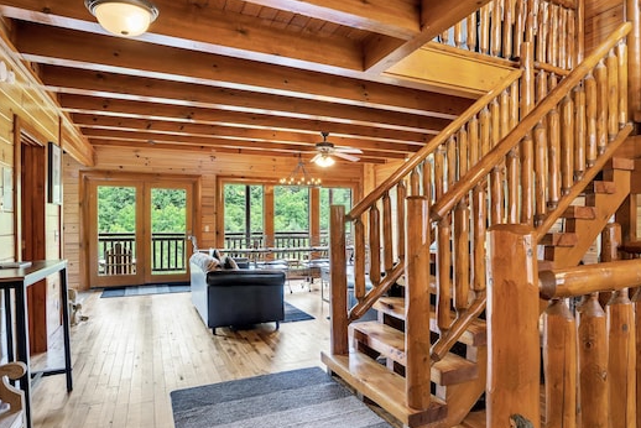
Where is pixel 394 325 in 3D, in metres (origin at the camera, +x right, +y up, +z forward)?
(0.57, -0.87, 3.00)

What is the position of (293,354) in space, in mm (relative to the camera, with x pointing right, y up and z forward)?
(-243, -1278, 3467)

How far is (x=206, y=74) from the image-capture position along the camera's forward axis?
327cm

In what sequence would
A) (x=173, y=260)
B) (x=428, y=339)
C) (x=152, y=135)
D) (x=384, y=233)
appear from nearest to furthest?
1. (x=428, y=339)
2. (x=384, y=233)
3. (x=152, y=135)
4. (x=173, y=260)

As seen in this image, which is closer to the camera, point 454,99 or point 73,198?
point 454,99

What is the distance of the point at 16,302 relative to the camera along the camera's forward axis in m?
1.84

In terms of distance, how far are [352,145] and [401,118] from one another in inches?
67.1

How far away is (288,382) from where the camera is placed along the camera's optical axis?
2817mm

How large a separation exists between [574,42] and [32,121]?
5796 mm

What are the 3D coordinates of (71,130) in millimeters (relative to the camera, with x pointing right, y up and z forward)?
(-3104, 1033, 4811)

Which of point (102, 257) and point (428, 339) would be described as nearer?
point (428, 339)

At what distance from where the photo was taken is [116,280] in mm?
6988

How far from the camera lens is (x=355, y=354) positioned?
113 inches

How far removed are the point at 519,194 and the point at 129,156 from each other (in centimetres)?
655

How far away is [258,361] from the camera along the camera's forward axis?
3272 millimetres

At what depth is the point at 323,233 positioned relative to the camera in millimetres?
8689

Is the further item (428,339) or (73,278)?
(73,278)

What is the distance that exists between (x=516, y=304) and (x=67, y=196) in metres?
7.66

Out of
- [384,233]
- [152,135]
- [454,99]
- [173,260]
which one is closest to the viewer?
[384,233]

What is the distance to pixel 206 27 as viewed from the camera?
8.71 feet

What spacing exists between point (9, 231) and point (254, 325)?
2516 millimetres

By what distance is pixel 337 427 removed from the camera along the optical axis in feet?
7.21

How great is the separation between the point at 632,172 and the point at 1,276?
3.89 metres
